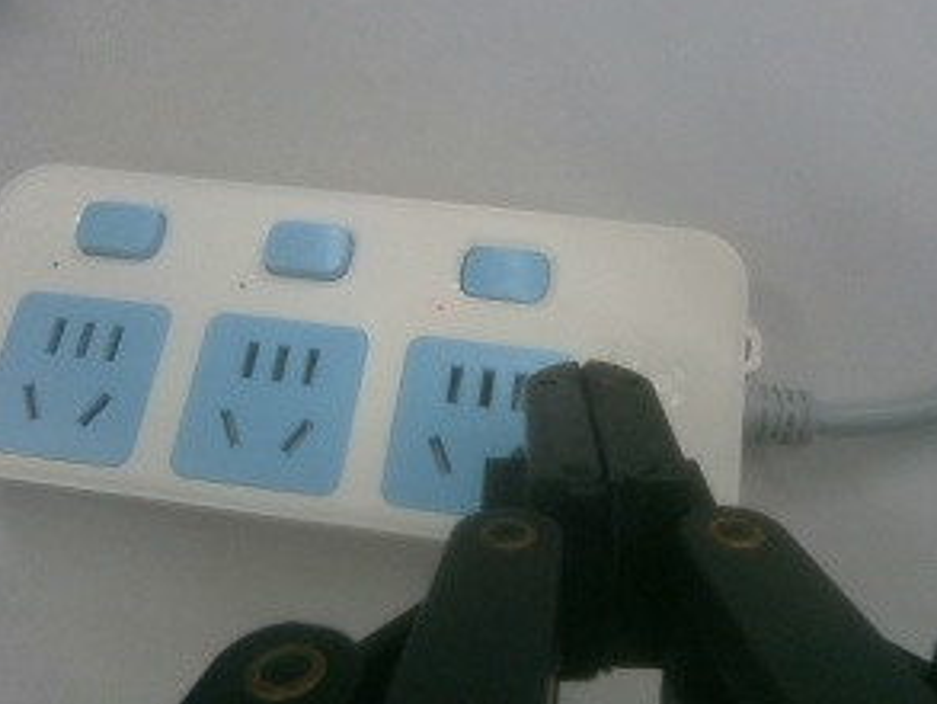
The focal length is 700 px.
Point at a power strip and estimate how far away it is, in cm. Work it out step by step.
Location: (244, 347)
Endpoints: (322, 519), (355, 197)
Size in pixels = √((355 - 322)² + (519 - 197)²) = 324 px
Physical size ≈ 6.8 cm
Distance = focal length × physical size / size in pixels = 700 × 6.8 / 324 = 14.7 cm
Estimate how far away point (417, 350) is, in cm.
14.0
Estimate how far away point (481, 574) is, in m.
0.066
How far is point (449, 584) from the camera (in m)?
0.064
